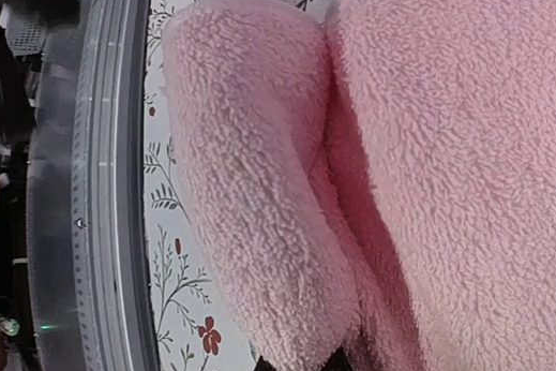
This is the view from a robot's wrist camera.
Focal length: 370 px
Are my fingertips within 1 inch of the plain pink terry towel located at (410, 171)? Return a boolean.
False

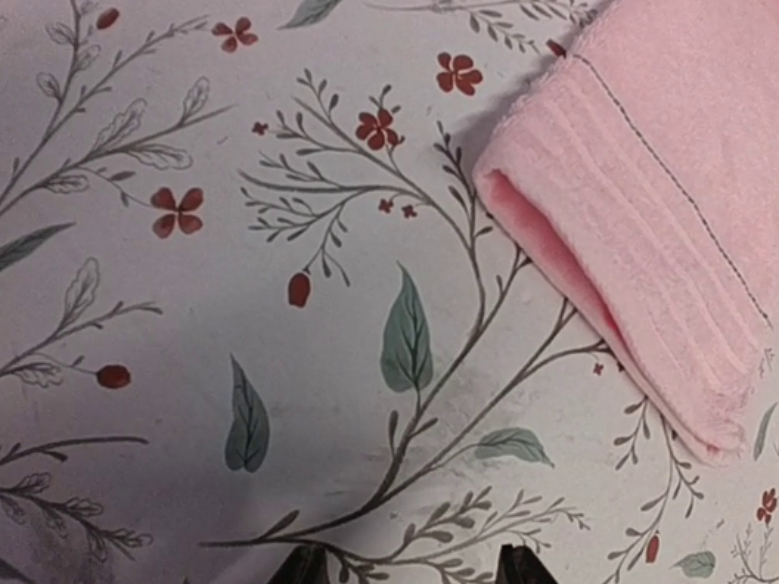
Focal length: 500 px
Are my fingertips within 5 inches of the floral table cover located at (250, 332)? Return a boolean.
True

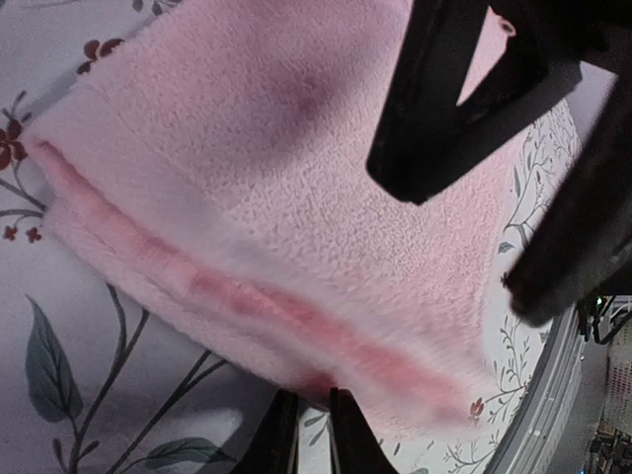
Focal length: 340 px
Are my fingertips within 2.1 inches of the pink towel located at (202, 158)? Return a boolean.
False

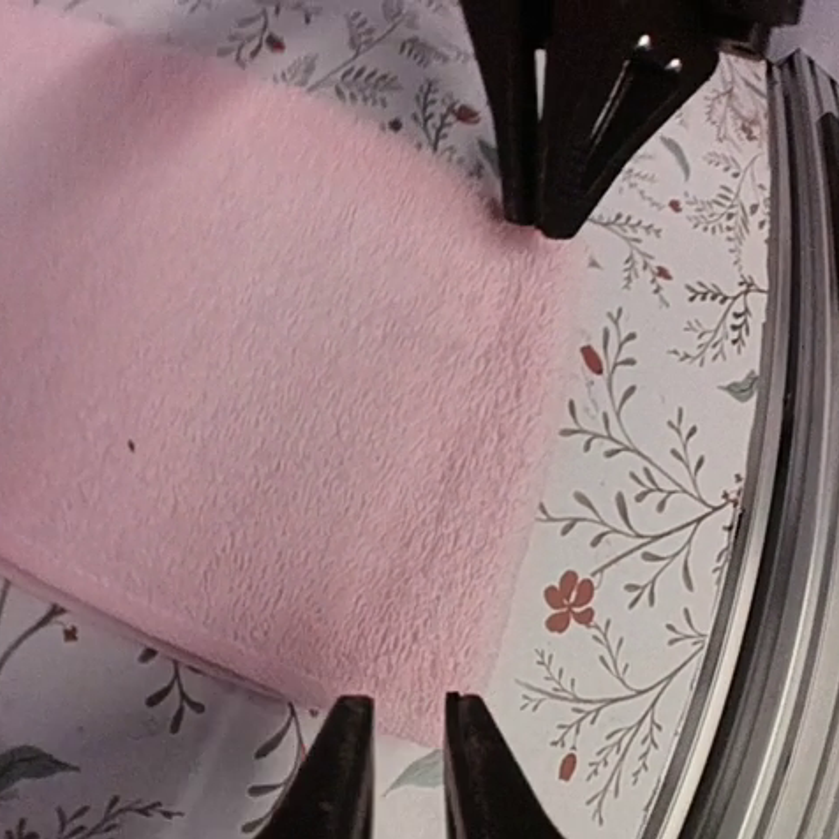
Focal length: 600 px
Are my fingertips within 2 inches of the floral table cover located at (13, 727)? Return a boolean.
False

